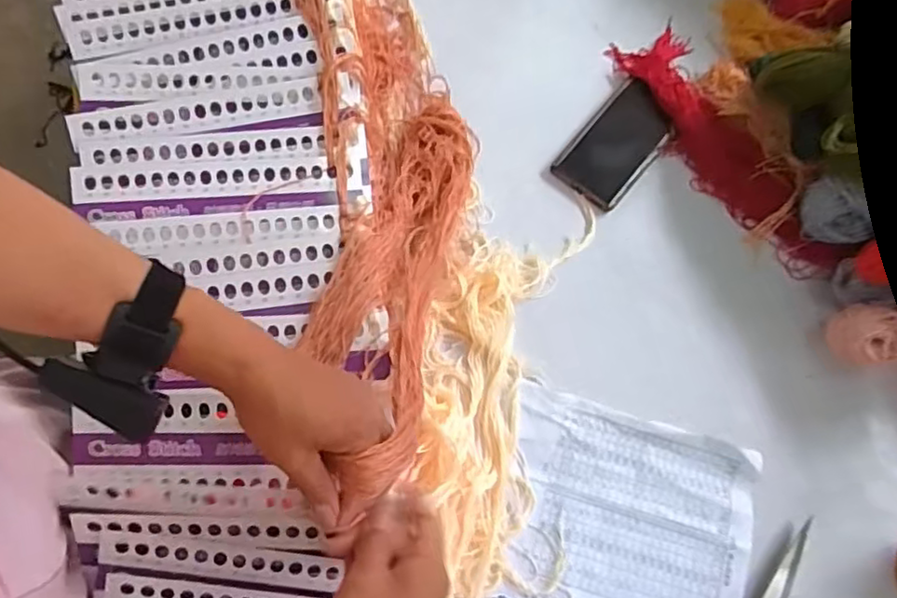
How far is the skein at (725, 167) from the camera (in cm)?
65.2
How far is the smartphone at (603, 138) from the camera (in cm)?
66.3
